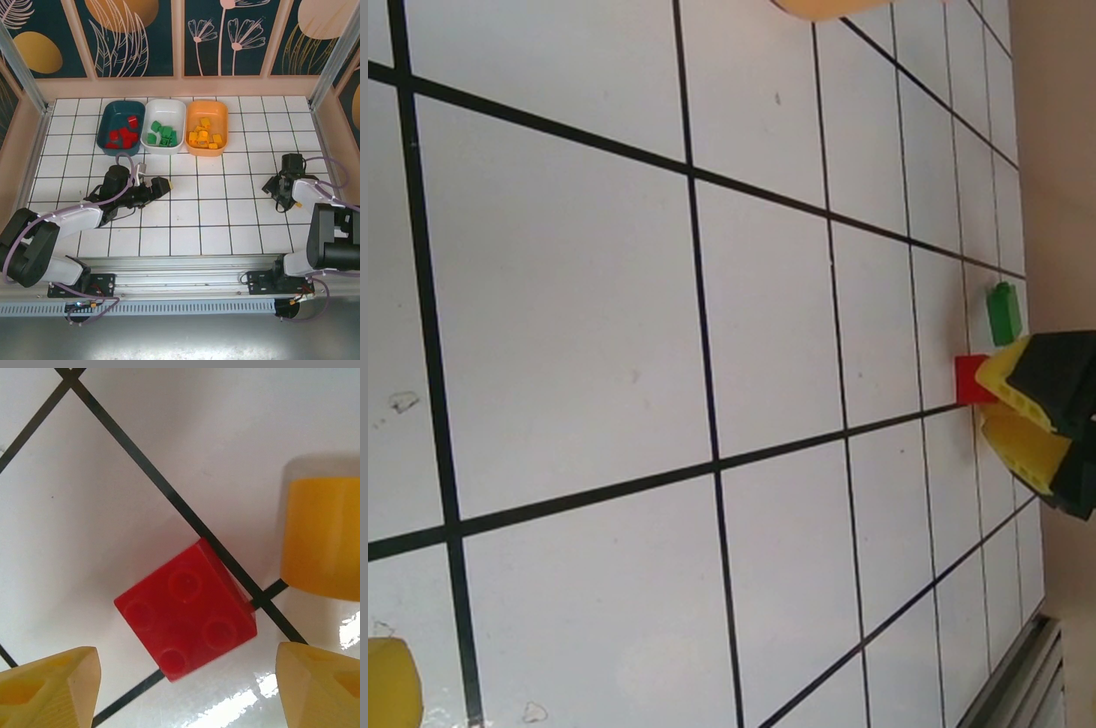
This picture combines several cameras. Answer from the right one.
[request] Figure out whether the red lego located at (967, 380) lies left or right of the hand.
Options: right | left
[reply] right
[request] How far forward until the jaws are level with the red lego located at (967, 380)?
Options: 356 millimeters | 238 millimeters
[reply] 356 millimeters
